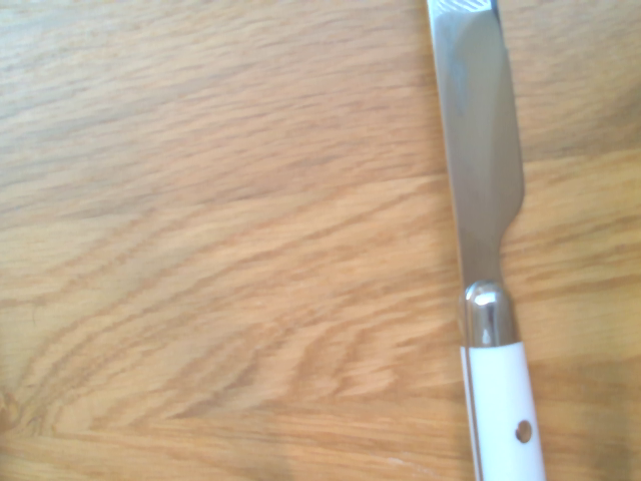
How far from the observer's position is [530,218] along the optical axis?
14.2 cm

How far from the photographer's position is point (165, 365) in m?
0.14

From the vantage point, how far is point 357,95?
143mm

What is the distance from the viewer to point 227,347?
0.14 m

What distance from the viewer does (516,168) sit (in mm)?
142

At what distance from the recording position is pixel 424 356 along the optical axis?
0.14 meters

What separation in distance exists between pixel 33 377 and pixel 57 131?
0.189 feet

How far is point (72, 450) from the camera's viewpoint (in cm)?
14.4

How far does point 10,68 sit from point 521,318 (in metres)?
0.13

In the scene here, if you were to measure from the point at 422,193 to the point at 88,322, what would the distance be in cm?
8.4

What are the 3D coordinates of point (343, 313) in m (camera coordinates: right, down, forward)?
(0.005, 0.019, 0.143)

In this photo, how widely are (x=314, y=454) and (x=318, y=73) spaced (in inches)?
3.52

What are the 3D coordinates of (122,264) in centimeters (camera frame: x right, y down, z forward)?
(-4.7, 0.7, 14.3)

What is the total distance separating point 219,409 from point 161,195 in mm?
52

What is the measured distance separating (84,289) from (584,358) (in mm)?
118

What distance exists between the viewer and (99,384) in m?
0.14

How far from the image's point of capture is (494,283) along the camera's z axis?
0.14 m

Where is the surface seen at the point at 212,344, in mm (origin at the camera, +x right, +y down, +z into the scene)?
(-26, 26, 143)
